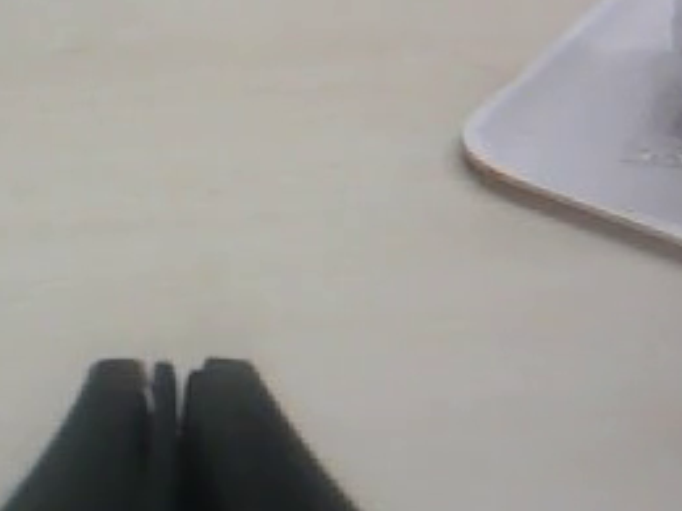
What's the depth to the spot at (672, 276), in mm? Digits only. 445
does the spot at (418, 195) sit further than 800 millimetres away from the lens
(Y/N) N
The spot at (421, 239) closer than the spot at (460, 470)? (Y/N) N
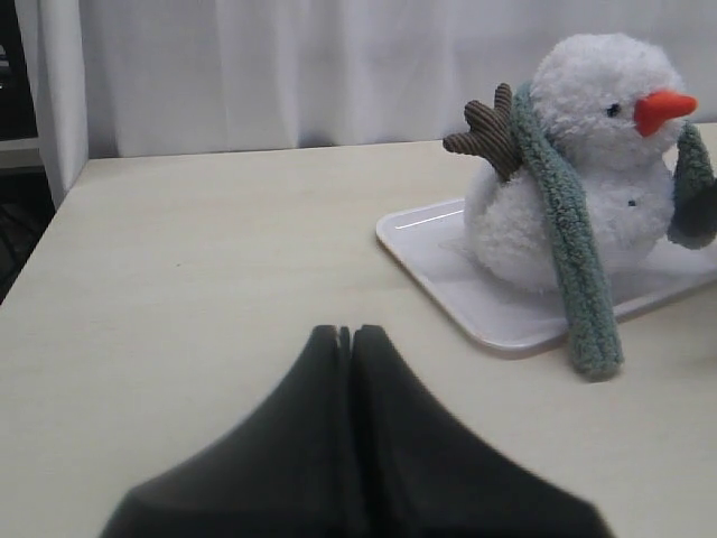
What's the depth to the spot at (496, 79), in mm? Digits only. 672
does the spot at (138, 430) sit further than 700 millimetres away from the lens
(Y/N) N
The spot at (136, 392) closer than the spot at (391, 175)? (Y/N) Y
